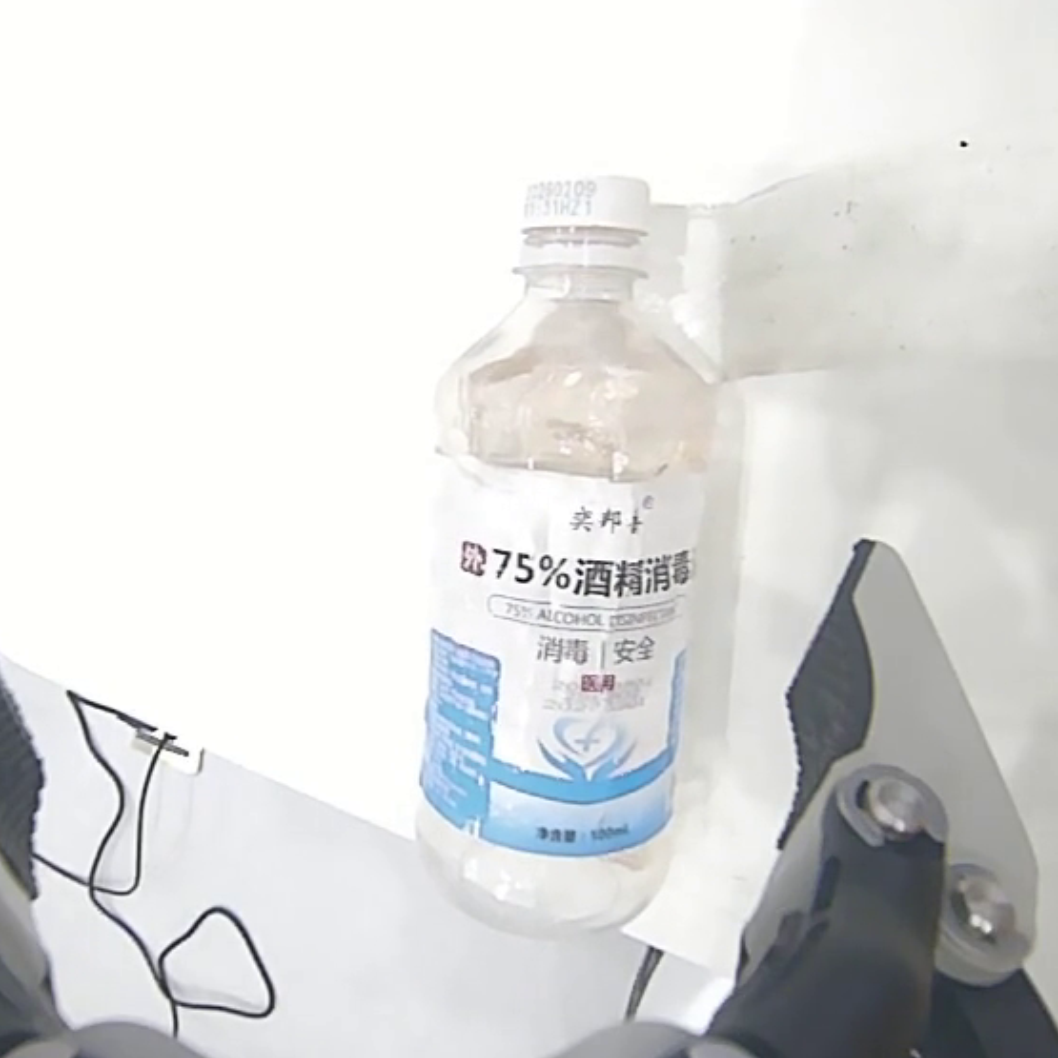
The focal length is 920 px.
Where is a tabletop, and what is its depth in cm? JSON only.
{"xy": [1015, 61], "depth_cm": 19.5}
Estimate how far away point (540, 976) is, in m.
1.01
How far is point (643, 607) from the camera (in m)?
0.20
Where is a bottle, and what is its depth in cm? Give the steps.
Pixel: (565, 671)
Edge pixels: (523, 931), (602, 178)
Apparent size = √((602 − 523)² + (931 − 178)²) = 757 px
Real size ≈ 17.5 cm
Distance from the camera = focal length × real size / apparent size = 920 × 17.5 / 757 = 21.3 cm
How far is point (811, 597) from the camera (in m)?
0.24
